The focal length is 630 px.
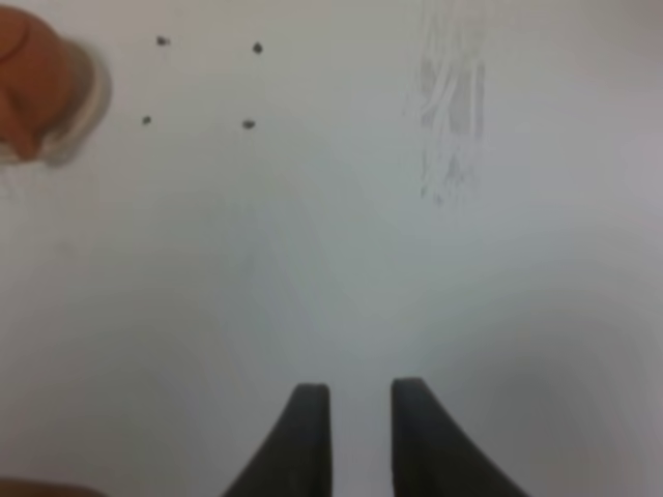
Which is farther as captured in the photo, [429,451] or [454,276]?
[454,276]

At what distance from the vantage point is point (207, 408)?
345 millimetres

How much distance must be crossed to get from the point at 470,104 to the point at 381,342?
0.185 metres

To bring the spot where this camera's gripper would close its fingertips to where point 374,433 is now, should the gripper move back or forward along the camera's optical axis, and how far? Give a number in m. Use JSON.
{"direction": "forward", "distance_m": 0.217}

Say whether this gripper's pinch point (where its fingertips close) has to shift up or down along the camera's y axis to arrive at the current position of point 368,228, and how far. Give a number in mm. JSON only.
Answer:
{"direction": "up", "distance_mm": 43}

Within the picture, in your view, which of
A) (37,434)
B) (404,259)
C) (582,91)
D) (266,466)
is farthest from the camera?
(582,91)

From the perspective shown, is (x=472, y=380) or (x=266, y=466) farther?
(x=472, y=380)

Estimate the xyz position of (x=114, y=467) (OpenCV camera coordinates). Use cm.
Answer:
(-11.4, 11.4, 33.1)

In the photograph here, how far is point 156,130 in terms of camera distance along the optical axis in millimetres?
430

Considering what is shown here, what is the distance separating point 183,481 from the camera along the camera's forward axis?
0.328m

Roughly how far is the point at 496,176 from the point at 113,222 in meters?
0.246

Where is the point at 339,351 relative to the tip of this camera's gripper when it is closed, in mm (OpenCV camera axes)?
(1, 28, 238)

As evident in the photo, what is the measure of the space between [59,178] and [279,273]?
160 mm

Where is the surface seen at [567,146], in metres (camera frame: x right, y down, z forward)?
(0.154, -0.068, 0.421)

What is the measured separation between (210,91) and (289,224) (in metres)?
0.122

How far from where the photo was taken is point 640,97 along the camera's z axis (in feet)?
1.438

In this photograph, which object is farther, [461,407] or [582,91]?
[582,91]

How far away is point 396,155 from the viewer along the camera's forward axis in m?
0.419

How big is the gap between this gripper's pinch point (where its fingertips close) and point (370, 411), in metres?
0.231

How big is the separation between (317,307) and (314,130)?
0.129 meters

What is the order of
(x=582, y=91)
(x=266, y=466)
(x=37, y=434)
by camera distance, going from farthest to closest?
(x=582, y=91) → (x=37, y=434) → (x=266, y=466)

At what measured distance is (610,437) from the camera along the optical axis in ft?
1.100

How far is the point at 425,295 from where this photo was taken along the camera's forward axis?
37.3cm

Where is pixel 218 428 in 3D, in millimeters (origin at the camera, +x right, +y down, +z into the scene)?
(-62, 96, 340)

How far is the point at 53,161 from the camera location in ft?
1.378

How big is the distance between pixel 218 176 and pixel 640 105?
0.954ft

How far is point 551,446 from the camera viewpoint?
0.334 m
